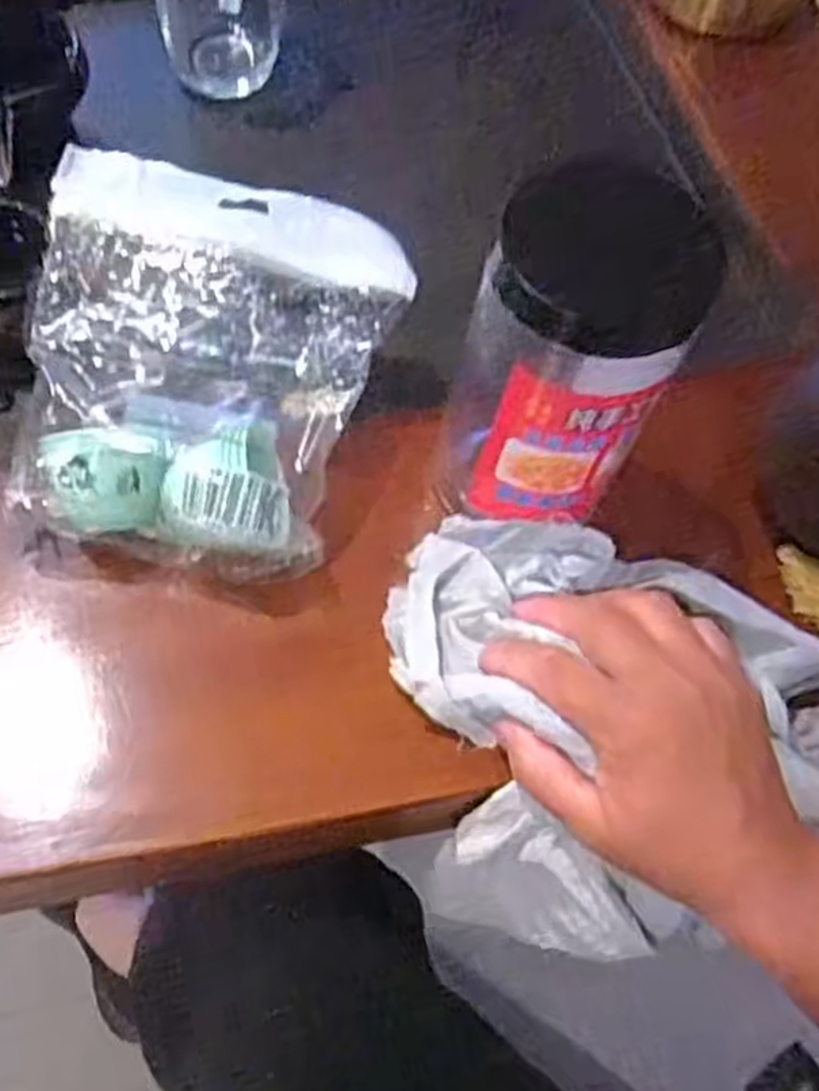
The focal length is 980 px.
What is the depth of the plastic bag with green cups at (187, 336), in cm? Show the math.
Edges: (242, 184), (178, 568)
Actual span ~ 18.6 cm
Span in pixels = sqrt((242 - 178)**2 + (568 - 184)**2) = 389 px
Depth = focal length * actual span / span in pixels = 980 * 18.6 / 389 = 46.9 cm
